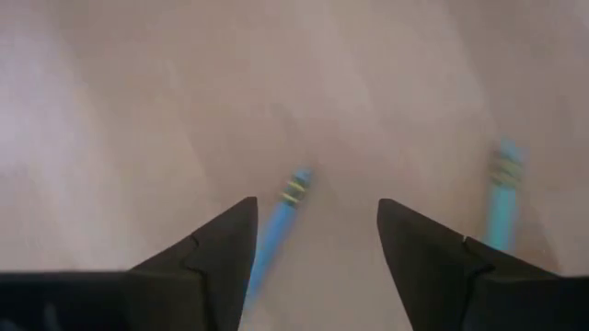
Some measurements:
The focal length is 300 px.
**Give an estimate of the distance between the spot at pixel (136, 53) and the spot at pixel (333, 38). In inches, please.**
The direct distance between the spot at pixel (136, 53) and the spot at pixel (333, 38) works out to 4.1 inches.

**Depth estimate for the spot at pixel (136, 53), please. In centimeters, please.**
Looking through the camera, the spot at pixel (136, 53) is about 15.9 centimeters away.

